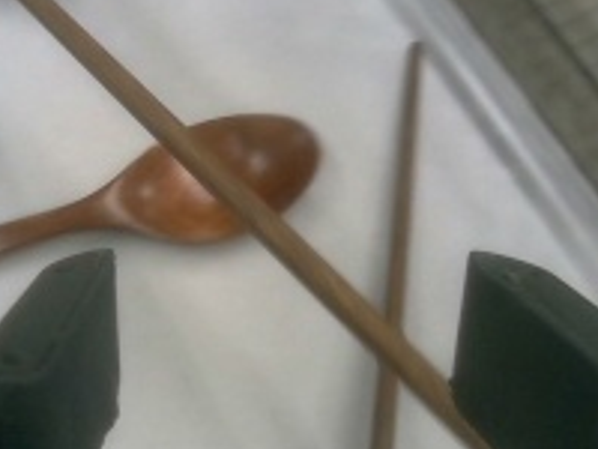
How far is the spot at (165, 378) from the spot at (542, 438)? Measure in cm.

13.8 cm

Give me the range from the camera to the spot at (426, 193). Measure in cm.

23.4 cm

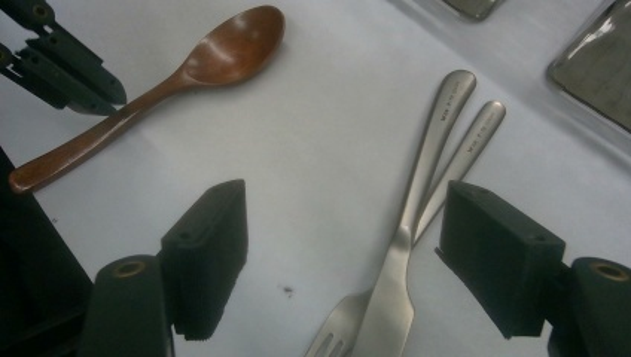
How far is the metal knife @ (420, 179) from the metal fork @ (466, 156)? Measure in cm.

3.1 cm

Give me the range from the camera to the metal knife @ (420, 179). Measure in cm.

17.3 cm

